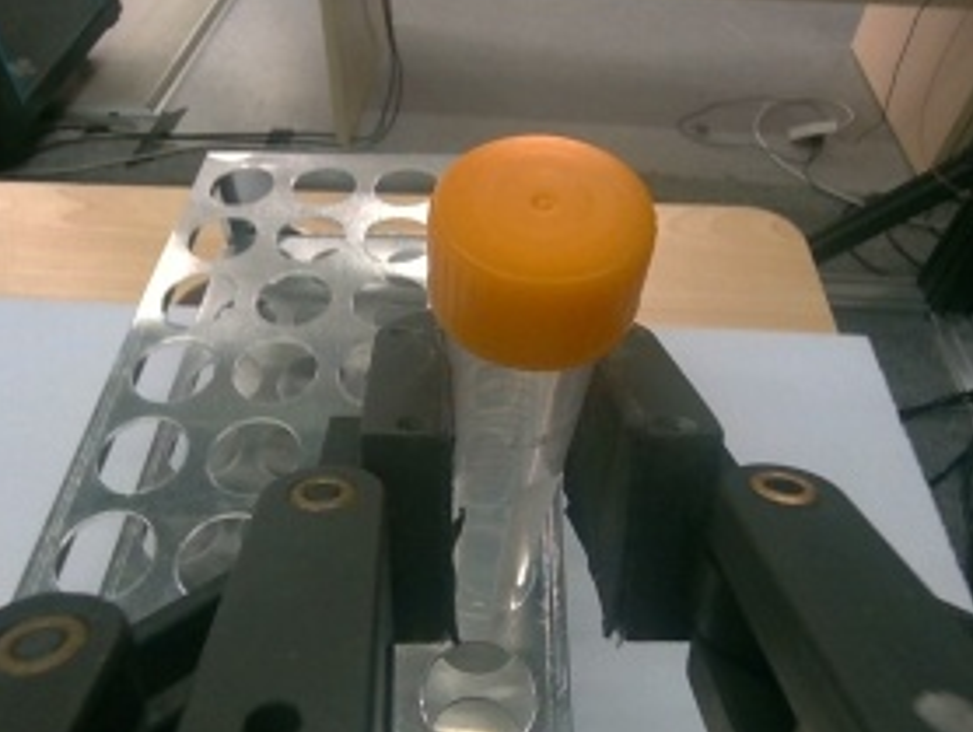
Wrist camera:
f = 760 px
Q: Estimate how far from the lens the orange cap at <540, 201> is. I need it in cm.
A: 6.3 cm.
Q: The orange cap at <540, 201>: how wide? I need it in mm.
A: It measures about 18 mm.
